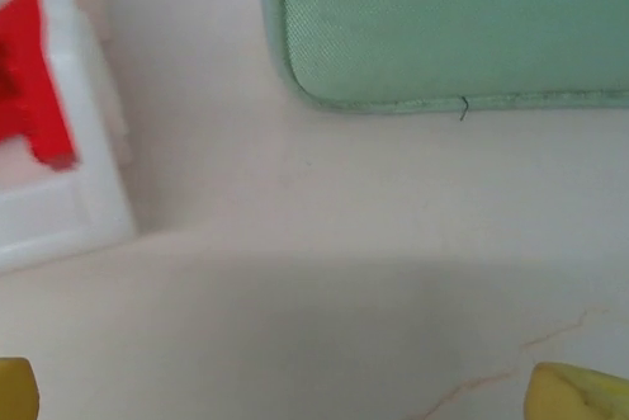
The horizontal and vertical correction to target the mint-green case @ (x=402, y=5) is 43 millimetres right and 57 millimetres up.
Along the gripper's pointing direction, the mint-green case @ (x=402, y=5) lies ahead of the fingertips by 124 millimetres.
